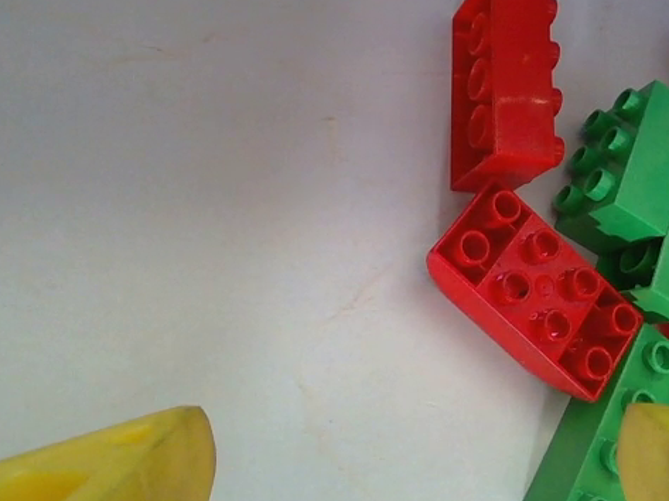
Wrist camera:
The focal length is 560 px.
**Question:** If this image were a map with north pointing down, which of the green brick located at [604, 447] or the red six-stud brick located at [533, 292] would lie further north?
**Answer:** the green brick

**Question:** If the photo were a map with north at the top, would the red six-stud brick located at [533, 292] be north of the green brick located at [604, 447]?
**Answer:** yes

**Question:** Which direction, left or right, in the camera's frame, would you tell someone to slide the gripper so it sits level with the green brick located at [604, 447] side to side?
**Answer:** right

